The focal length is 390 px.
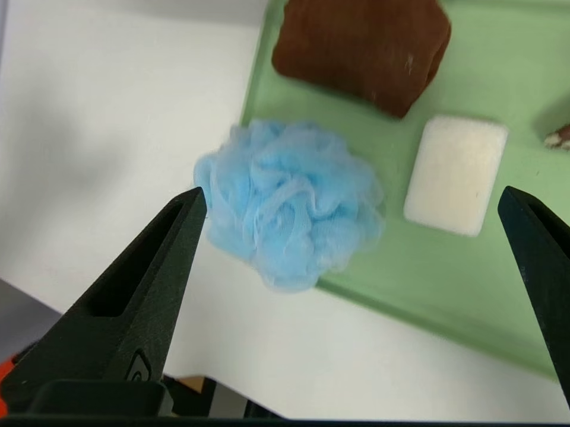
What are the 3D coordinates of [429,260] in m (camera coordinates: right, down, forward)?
(0.121, 0.039, 0.312)

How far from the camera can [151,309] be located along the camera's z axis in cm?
8.3

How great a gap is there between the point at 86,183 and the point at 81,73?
14.0 cm

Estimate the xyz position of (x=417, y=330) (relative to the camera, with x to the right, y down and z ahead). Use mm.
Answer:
(114, 100, 319)

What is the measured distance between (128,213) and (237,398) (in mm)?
247

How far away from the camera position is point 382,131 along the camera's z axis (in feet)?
1.081

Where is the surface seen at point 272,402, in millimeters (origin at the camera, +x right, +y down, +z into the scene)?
(-12, 190, 387)

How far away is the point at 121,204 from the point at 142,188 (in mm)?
39

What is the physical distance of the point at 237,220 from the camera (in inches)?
10.69

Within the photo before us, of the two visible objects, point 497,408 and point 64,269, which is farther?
point 64,269

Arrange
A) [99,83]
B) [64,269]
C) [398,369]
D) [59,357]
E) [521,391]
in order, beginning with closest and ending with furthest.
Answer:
[59,357] → [521,391] → [398,369] → [99,83] → [64,269]

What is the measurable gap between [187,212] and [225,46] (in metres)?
0.348

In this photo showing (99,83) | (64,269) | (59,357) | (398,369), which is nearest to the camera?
(59,357)

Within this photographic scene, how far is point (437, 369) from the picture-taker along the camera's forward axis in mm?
312

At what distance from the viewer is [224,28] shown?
0.406m

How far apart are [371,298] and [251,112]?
21.6cm

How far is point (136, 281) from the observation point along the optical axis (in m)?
0.090

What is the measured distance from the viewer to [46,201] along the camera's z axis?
0.545 meters

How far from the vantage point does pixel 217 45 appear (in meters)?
0.411

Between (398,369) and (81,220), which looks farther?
(81,220)

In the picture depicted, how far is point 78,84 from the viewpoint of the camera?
51.2 centimetres

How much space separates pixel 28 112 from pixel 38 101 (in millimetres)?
26

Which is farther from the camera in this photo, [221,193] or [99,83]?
[99,83]
